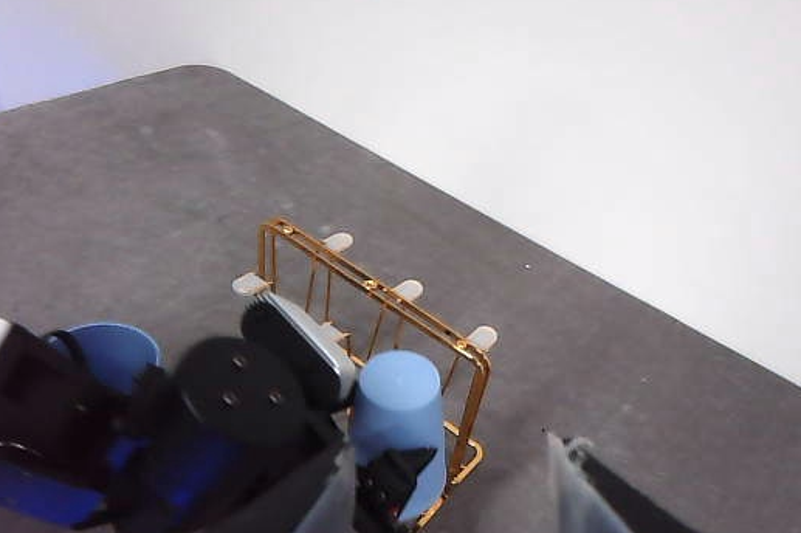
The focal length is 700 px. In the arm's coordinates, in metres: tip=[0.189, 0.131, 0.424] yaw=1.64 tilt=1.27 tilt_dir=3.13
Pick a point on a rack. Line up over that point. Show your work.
Rack: pixel (470, 358)
Spot straight below the gripper: below the picture
Gap right in the picture ~ 0.064 m
Gap up in the picture ~ 0.288 m
Picture right, in the arm's axes = (cos(yaw), sin(yaw)) = (cos(1.64), sin(1.64)) = (-0.069, 0.998)
Picture up, in the arm's axes = (-sin(yaw), cos(yaw)) = (-0.998, -0.069)
Move = gap right * picture right + gap up * picture up = 0.064 * (-0.069, 0.998) + 0.288 * (-0.998, -0.069) = (-0.292, 0.044) m
Target = tip + move = (0.189, 0.131) + (-0.292, 0.044) = (-0.103, 0.175) m
Distance to move = sqrt((-0.292)**2 + 0.044**2) = 0.295 m
Already lined up (within 0.02 m)? 0.295 >= 0.02, so no
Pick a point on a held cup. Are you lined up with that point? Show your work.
Held cup: pixel (400, 402)
Spot straight below the gripper: below the picture
Gap right in the picture ~ 0.006 m
Gap up in the picture ~ 0.159 m
Picture right, in the arm's axes = (cos(yaw), sin(yaw)) = (cos(1.64), sin(1.64)) = (-0.069, 0.998)
Picture up, in the arm's axes = (-sin(yaw), cos(yaw)) = (-0.998, -0.069)
Move = gap right * picture right + gap up * picture up = 0.006 * (-0.069, 0.998) + 0.159 * (-0.998, -0.069) = (-0.159, -0.005) m
Target = tip + move = (0.189, 0.131) + (-0.159, -0.005) = (0.030, 0.126) m
Distance to move = sqrt((-0.159)**2 + (-0.005)**2) = 0.159 m
Lined up (within 0.02 m)? 0.159 >= 0.02, so no
